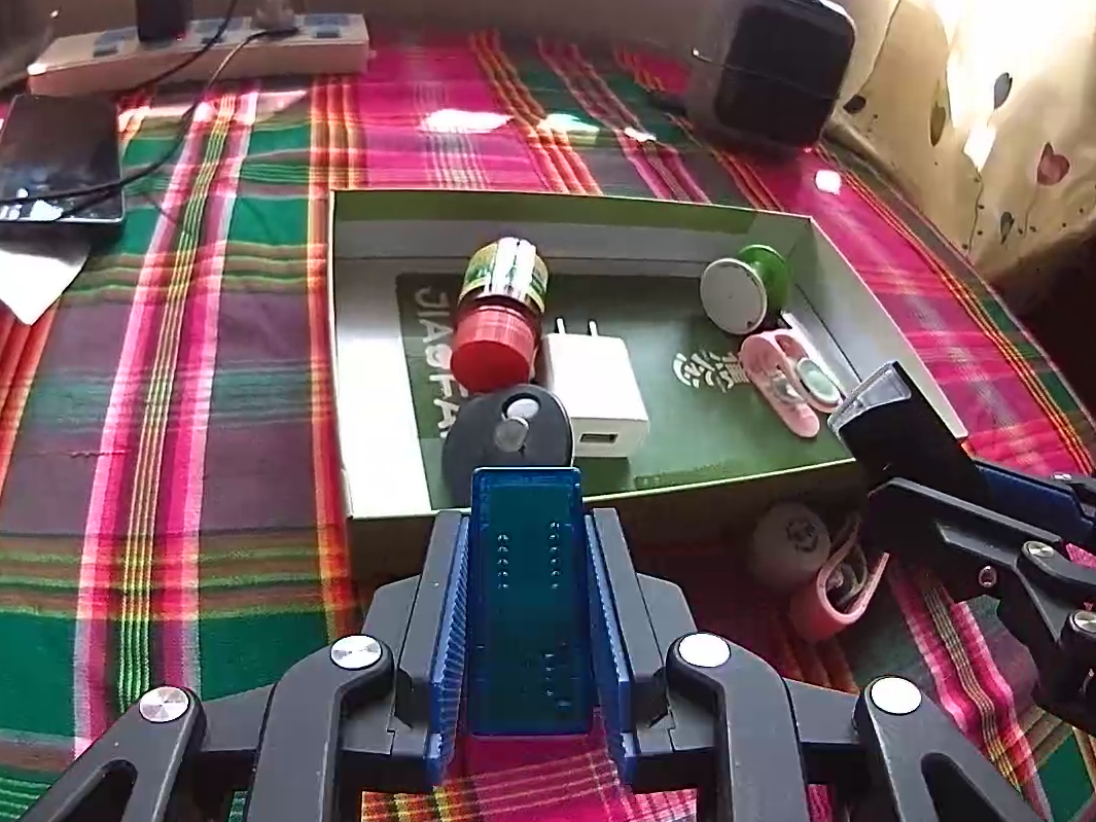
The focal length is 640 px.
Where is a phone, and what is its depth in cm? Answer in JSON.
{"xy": [56, 142], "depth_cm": 25.6}
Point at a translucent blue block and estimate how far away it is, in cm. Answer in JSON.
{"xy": [530, 681], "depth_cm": 10.6}
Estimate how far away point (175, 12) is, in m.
0.346
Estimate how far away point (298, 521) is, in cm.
17.7
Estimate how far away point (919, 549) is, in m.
0.126
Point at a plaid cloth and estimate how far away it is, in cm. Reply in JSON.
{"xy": [72, 519], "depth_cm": 15.8}
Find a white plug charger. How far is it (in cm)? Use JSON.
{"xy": [587, 374], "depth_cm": 21.3}
